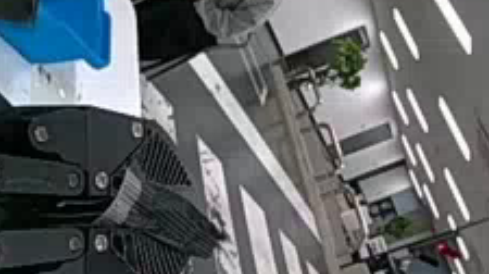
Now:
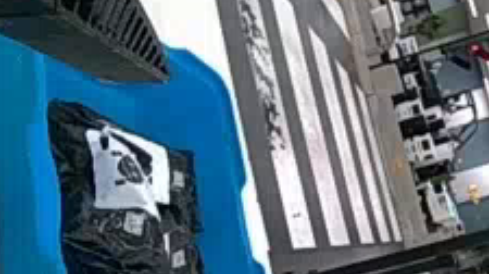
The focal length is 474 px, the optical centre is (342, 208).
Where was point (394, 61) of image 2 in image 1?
[364, 260]
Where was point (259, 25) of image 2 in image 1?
[229, 230]
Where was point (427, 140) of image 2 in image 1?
out of view
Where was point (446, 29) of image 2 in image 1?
[412, 229]
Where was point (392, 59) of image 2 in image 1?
[362, 258]
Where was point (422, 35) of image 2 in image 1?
[390, 235]
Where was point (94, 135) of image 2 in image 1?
out of view
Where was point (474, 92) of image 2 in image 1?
out of view
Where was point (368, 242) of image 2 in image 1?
out of view
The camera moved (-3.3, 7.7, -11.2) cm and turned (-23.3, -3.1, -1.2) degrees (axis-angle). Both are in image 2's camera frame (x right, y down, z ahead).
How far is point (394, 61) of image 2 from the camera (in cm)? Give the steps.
Same point in image 1: (364, 260)
Lens distortion: small
Without the rotation = (364, 260) rotated by (23.3, 3.1, 1.2) degrees = (393, 63)
Shift in y = 63 - 61 = 2 px, too small to triangulate
Depth ≈ 693.1 cm
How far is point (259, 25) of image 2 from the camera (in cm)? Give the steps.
Same point in image 1: (229, 230)
Lens distortion: small
Without the rotation = (229, 230) rotated by (23.3, 3.1, 1.2) degrees = (251, 28)
Shift in x = 251 - 259 = -8 px, too small to triangulate
Depth ≈ 315.0 cm
